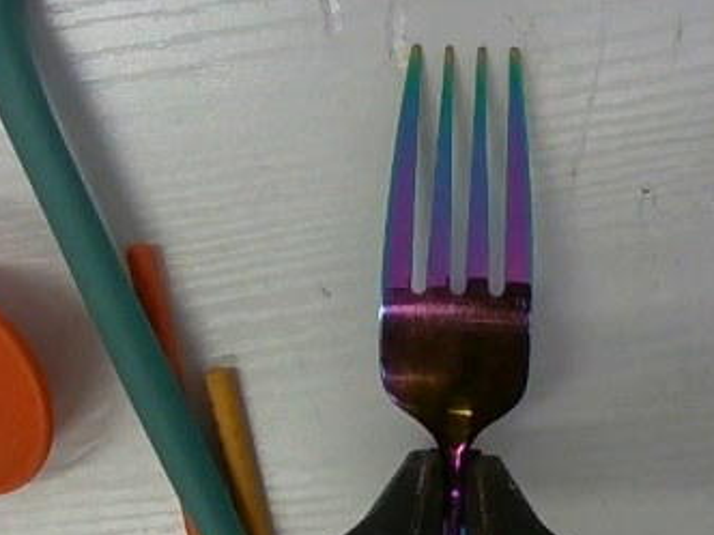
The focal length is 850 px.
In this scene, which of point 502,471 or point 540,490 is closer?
point 502,471

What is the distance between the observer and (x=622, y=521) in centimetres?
14.8

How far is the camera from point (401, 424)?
14.8 centimetres

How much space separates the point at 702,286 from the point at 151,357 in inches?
3.64

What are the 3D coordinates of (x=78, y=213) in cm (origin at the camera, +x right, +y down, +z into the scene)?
(-4.2, -0.8, 13.7)

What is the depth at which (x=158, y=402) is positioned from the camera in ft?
0.47

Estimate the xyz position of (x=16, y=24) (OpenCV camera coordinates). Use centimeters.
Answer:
(-5.0, -3.6, 13.7)

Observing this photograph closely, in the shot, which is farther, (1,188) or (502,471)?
(1,188)

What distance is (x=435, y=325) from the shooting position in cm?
13.3

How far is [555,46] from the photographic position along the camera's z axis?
134 mm

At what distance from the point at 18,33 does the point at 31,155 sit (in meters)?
0.02

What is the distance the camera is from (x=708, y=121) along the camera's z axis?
13.4cm

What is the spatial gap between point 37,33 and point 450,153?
0.07 metres

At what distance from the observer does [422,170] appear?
138mm

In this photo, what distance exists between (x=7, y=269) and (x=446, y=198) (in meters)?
0.07

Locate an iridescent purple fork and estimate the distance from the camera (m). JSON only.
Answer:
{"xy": [457, 340], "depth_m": 0.132}

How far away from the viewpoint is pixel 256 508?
0.15 meters
